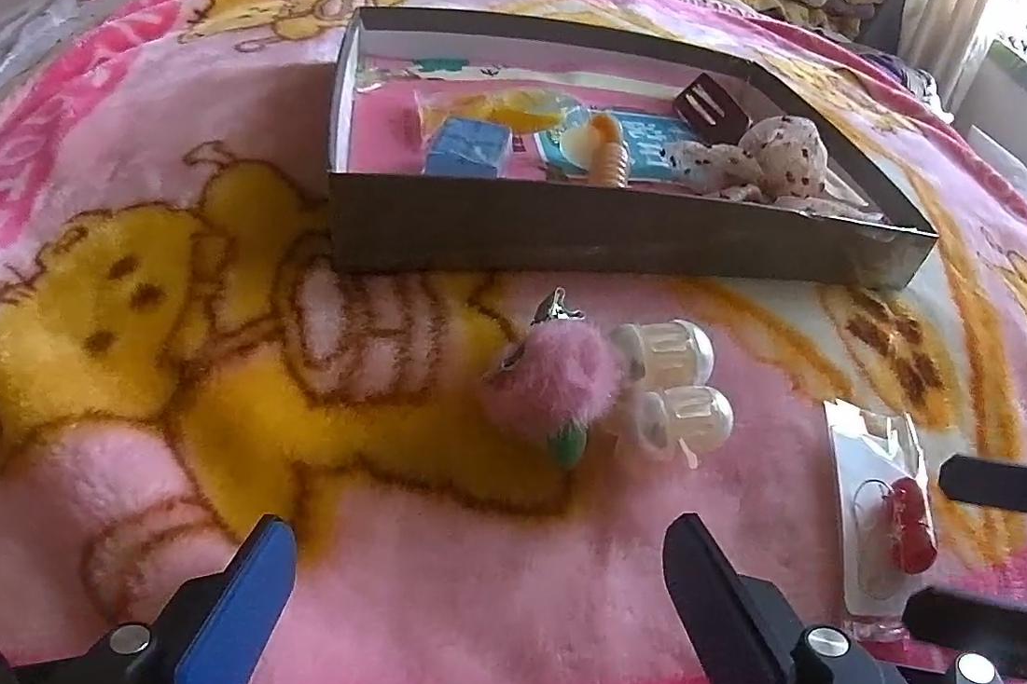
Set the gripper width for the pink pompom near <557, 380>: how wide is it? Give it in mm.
36
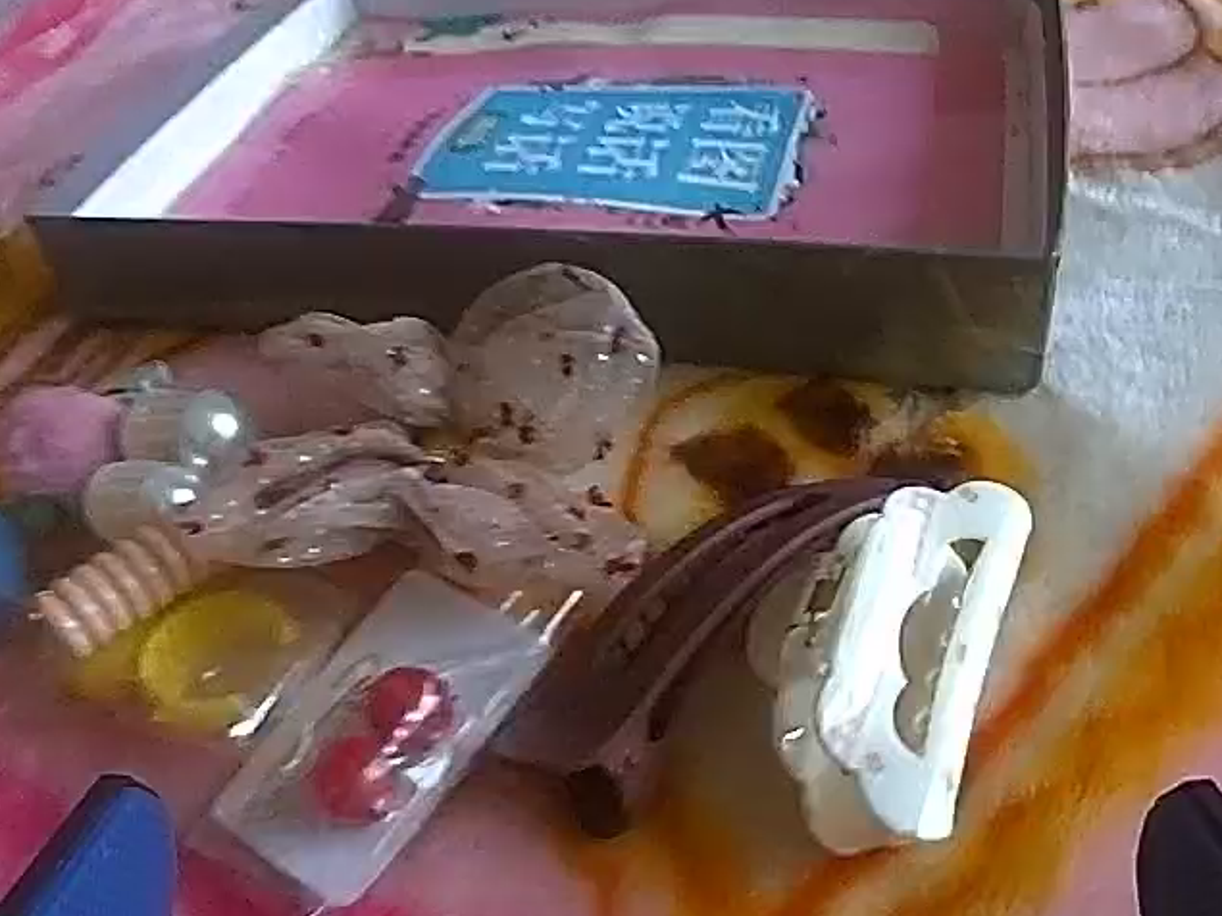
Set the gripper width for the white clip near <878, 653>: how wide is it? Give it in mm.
45
